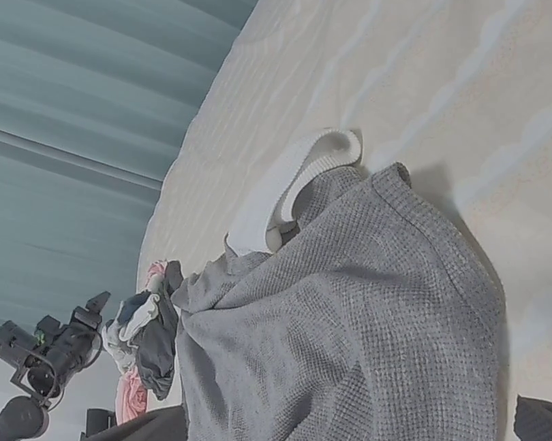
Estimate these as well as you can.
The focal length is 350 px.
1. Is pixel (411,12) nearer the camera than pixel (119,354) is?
yes
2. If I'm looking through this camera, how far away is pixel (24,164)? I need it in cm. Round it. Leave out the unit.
153
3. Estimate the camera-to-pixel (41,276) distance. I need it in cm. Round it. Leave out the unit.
200
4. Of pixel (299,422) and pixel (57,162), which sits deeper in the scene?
pixel (57,162)
